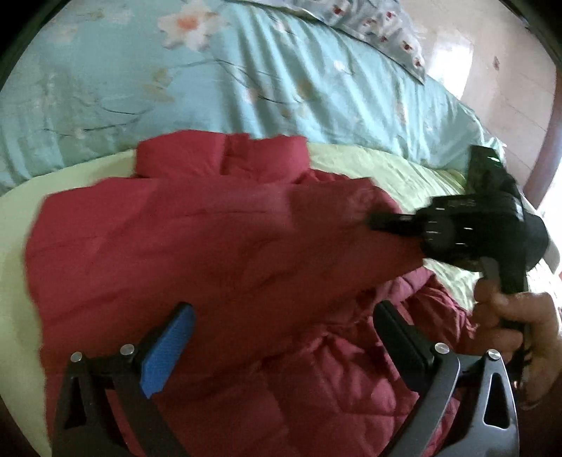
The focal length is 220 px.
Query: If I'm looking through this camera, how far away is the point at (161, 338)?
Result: ~7.0 centimetres
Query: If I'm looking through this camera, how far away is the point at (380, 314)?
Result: ~9.3 centimetres
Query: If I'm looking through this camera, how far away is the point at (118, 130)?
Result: ~19.9 centimetres
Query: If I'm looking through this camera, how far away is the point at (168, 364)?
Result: ~6.9 centimetres
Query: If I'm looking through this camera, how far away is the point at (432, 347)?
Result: ~6.2 centimetres
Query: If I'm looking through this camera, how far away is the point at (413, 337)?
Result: ~7.0 centimetres
